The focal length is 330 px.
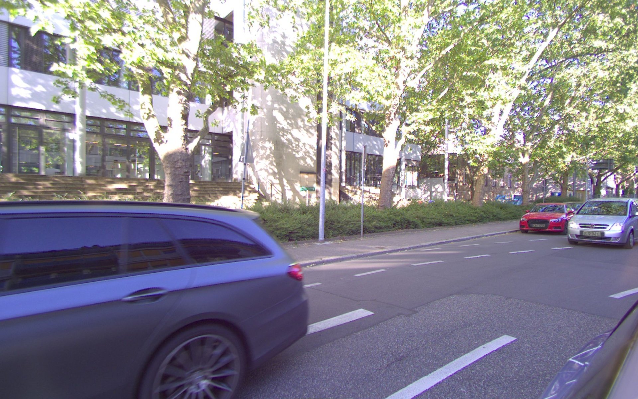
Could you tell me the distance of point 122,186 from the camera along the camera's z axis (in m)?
14.2

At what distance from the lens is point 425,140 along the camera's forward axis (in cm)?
4081

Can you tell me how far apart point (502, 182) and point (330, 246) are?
194 ft

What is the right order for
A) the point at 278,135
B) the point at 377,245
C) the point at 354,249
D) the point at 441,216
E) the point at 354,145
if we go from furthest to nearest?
the point at 354,145 > the point at 278,135 > the point at 441,216 > the point at 377,245 > the point at 354,249

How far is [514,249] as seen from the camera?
9867 millimetres

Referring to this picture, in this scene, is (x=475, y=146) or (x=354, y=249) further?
(x=475, y=146)

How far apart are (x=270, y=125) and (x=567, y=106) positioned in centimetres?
2514

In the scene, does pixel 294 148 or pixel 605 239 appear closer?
pixel 605 239

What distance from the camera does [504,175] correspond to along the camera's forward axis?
4922 cm

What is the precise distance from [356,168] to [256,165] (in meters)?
13.8

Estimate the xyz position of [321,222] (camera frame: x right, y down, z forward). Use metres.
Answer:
(0.21, 0.84, 10.53)

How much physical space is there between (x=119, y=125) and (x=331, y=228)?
18755 mm

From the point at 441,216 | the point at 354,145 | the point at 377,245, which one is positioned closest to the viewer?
the point at 377,245

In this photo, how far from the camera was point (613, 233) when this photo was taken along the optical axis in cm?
1036

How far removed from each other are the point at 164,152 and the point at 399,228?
9207 mm

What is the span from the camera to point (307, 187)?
67.7 feet

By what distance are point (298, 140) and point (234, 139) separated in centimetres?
408

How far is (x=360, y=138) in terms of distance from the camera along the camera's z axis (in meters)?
30.8

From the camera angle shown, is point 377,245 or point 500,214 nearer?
point 377,245

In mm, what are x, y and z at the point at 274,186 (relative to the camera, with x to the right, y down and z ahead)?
(-2335, -545, 19170)

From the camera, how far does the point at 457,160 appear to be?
43027 mm

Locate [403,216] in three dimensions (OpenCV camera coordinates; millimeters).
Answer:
(3681, 844, 13744)

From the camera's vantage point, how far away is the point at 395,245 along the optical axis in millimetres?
10388
